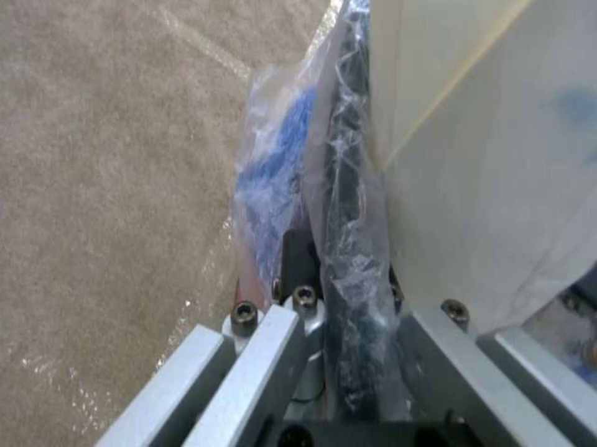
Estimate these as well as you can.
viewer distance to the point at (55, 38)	0.560 m
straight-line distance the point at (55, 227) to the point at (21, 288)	0.073 m
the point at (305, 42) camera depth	0.826 m
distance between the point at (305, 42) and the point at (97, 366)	0.730 m
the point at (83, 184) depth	0.464 m
